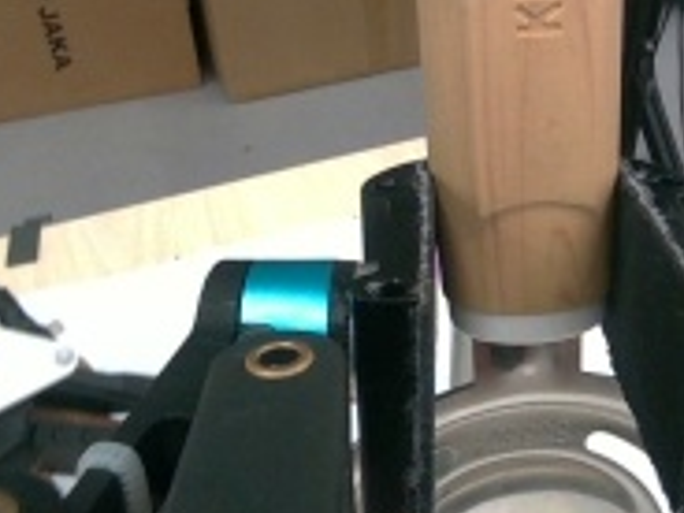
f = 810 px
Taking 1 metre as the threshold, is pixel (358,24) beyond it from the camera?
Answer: Yep.
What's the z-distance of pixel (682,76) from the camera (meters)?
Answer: The depth is 1.93 metres.
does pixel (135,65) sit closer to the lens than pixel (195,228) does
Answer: Nope.
